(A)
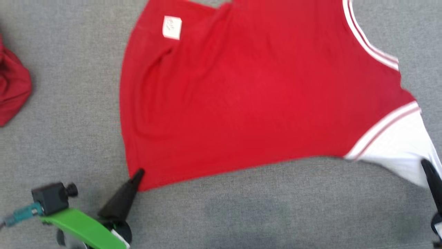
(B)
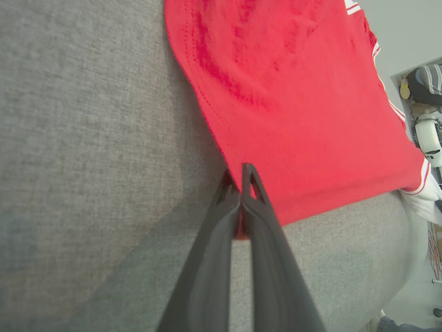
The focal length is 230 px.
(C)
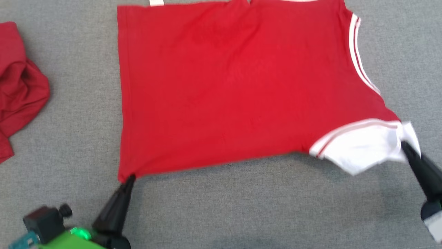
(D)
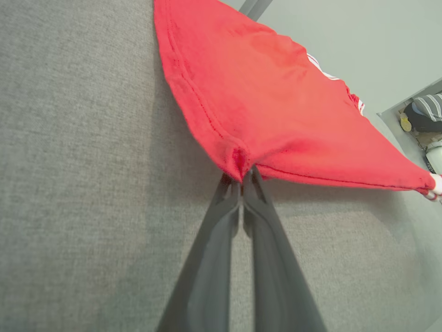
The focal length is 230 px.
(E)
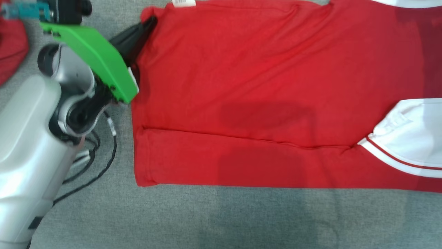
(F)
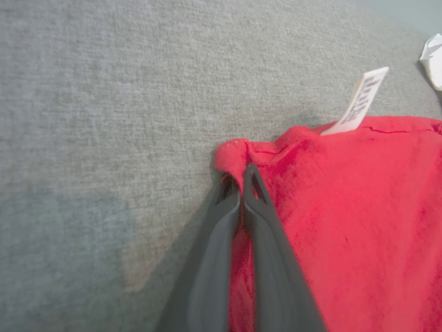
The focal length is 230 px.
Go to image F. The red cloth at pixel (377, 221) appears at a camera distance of 11.7cm.
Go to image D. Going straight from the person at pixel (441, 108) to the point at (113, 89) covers 293.9cm.
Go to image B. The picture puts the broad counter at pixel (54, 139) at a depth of 7.8cm.
